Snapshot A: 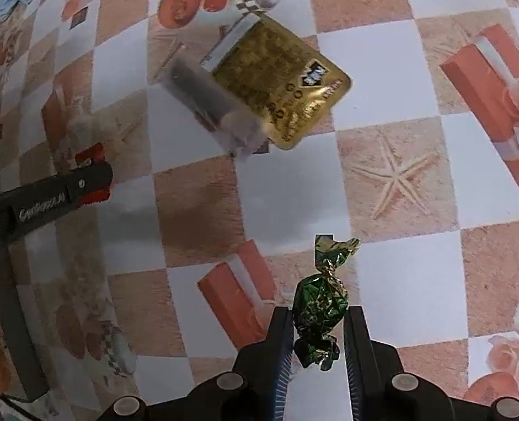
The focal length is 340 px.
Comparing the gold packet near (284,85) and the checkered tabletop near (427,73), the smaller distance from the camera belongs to the checkered tabletop.
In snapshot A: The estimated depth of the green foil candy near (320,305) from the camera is 0.115 m.
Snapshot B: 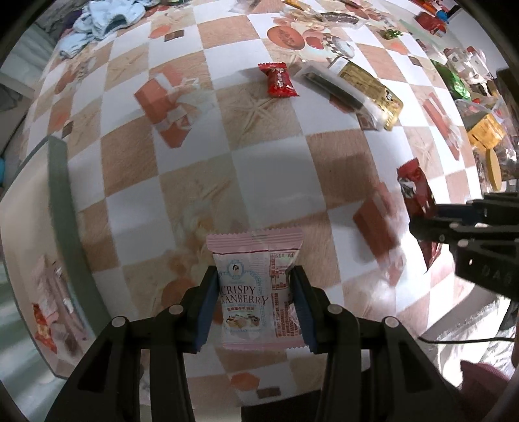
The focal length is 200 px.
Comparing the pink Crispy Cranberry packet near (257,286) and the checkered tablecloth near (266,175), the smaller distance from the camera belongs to the pink Crispy Cranberry packet.
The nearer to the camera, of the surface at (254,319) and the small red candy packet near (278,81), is the surface at (254,319).
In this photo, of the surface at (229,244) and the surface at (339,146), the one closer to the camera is the surface at (229,244).
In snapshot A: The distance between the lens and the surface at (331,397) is 0.193 m.
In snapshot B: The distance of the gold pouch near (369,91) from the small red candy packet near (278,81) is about 0.088 m.
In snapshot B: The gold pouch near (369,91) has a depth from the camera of 0.136 m.
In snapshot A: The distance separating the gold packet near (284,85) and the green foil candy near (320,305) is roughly 0.136 m.
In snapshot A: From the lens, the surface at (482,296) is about 0.159 m away.
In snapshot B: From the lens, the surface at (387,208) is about 0.144 m away.
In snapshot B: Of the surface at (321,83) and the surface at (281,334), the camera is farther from the surface at (321,83).
